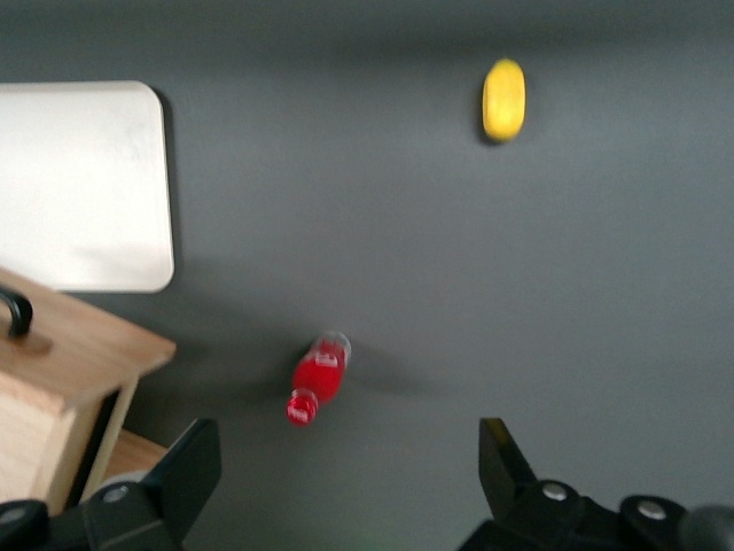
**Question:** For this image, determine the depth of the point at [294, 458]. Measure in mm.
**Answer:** 633 mm.

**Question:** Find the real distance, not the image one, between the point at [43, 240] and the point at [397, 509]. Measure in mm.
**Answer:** 623 mm.

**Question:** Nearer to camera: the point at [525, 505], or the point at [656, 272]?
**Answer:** The point at [525, 505].

